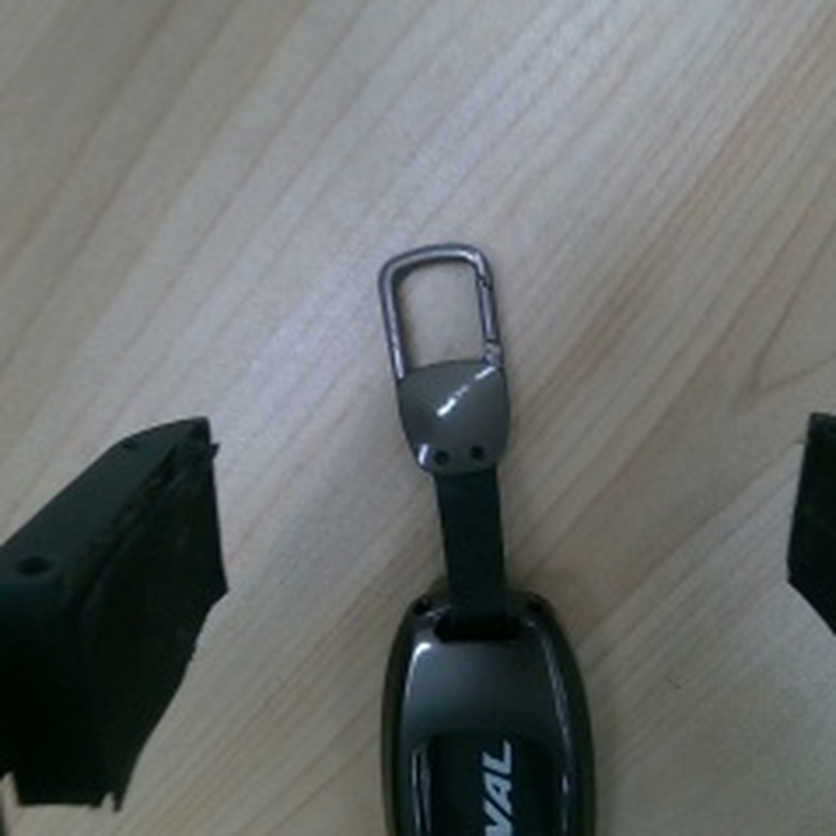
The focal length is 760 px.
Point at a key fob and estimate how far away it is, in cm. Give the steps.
Location: (484, 736)
Edges: (386, 713), (585, 713)
Size in pixels = 585 - 386 = 199 px
True size ≈ 3.8 cm
Distance from the camera = focal length * true size / size in pixels = 760 * 3.8 / 199 = 14.5 cm
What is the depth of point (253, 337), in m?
0.154
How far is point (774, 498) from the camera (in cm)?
14.6
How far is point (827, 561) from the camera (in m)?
0.091
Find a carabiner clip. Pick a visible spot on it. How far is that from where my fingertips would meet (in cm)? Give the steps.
Where the fingertips would meet: pixel (491, 467), depth ≈ 11.4 cm
Carabiner clip: pixel (449, 390), depth ≈ 14.2 cm
Forward = object depth - fingertip depth = 14.2 - 11.4 = 2.8 cm
Right of the fingertips ≈ -0.5 cm
Down from the fingertips ≈ -1.2 cm
Distance = sqrt(forward^2 + right^2 + down^2) = sqrt(2.8^2 + (-0.5)^2 + (-1.2)^2) = 3.1 cm
